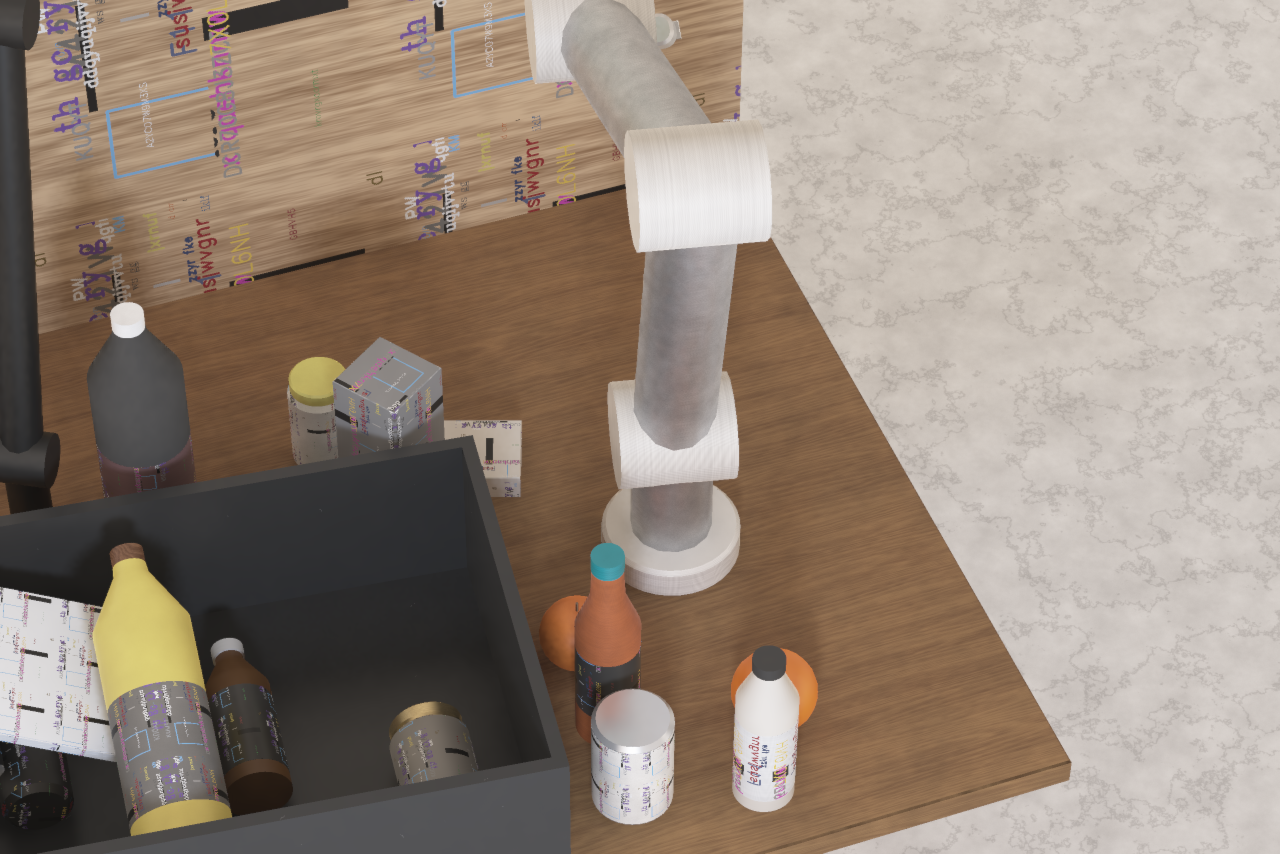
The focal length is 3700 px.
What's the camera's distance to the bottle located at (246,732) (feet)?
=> 10.9
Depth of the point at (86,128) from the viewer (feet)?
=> 11.8
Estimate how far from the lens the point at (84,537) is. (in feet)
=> 11.1
